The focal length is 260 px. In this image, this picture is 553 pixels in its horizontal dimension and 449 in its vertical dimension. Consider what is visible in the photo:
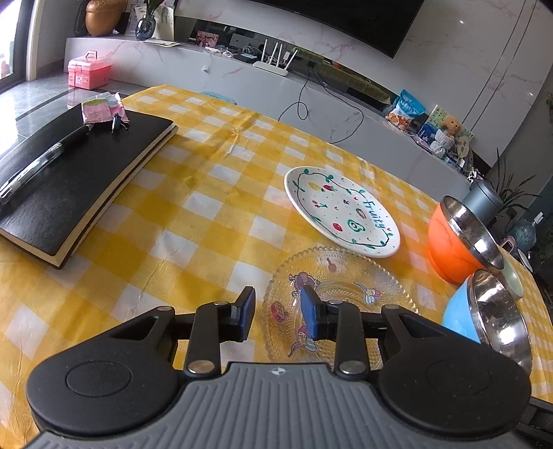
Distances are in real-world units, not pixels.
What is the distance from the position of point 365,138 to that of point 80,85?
5.777 feet

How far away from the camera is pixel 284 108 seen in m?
1.28

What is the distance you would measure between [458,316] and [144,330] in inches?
8.40

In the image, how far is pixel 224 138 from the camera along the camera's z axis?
1.000 feet

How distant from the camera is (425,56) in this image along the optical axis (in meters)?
1.10

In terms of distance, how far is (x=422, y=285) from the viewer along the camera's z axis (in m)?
0.25

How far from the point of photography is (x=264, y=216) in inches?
9.20

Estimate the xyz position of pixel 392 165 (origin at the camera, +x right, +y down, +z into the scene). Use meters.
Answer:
(0.684, -0.387, 1.391)

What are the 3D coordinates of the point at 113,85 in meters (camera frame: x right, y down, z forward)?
(-1.023, -0.910, 1.177)

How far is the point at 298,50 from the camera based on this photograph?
4.136ft

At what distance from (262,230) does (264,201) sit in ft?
0.13

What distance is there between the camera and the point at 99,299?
0.13 m

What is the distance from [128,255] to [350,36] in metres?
1.60

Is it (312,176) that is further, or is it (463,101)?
(463,101)

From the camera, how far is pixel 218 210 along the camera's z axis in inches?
8.55

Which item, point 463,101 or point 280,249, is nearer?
point 280,249

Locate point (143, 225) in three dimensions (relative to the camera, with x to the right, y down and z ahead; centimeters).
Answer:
(-10.1, -0.4, 17.7)

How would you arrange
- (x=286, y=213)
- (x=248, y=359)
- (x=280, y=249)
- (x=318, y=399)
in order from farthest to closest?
(x=286, y=213) → (x=280, y=249) → (x=248, y=359) → (x=318, y=399)

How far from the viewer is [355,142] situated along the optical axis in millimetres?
1346

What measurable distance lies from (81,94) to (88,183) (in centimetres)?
153.3

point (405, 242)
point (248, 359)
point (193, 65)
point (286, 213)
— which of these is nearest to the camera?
point (248, 359)

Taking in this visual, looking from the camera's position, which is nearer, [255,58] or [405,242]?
[405,242]

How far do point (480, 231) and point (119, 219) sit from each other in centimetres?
43.1
